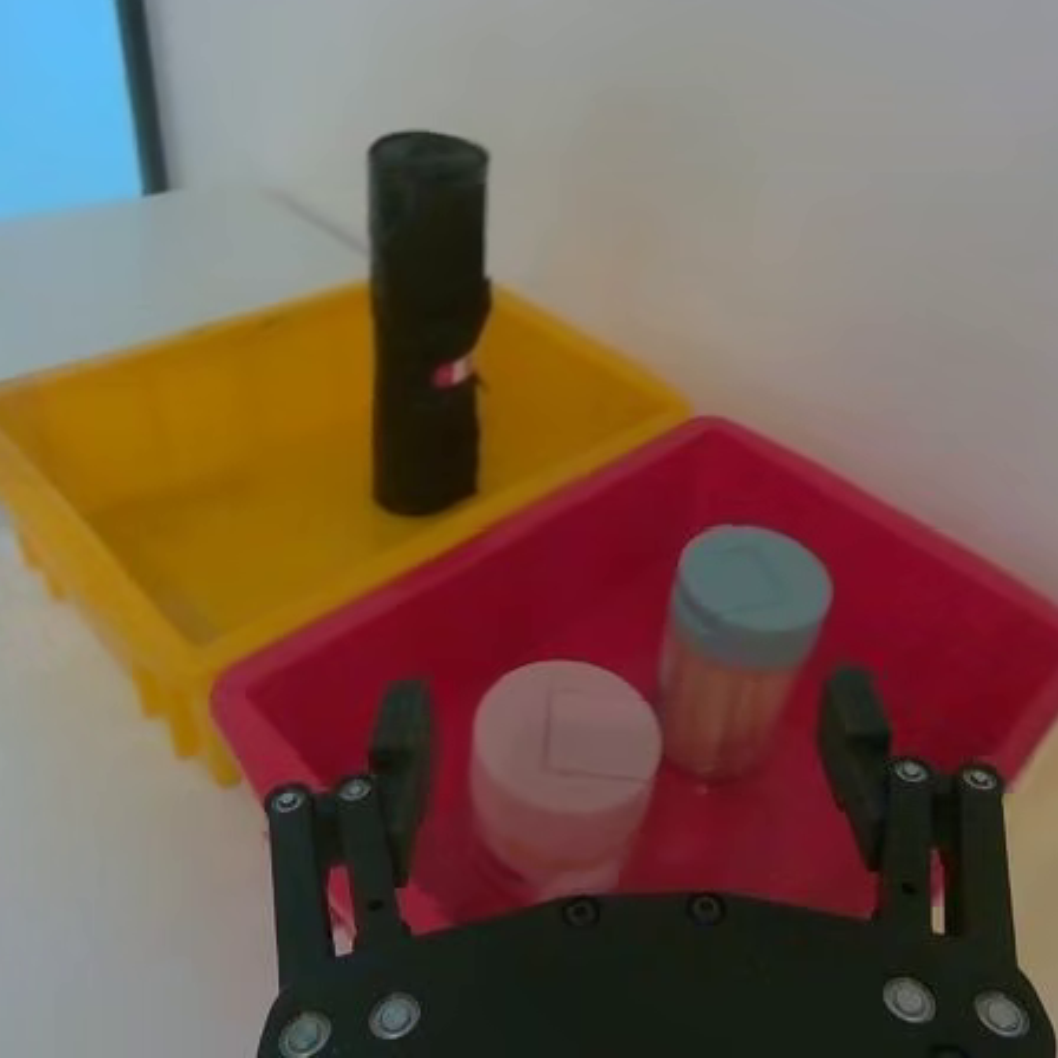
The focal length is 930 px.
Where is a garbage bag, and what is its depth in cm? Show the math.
Location: (426, 324)
Edge pixels: (375, 325), (486, 323)
Size in pixels = sqrt((486 - 375)^2 + (325 - 323)^2) = 111 px
Actual size ≈ 4.4 cm
Depth = focal length * actual size / size in pixels = 930 * 4.4 / 111 = 36.9 cm
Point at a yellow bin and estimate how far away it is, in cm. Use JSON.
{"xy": [154, 492], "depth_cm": 42.6}
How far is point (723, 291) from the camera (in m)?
0.456
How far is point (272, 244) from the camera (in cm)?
63.1
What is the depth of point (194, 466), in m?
0.434
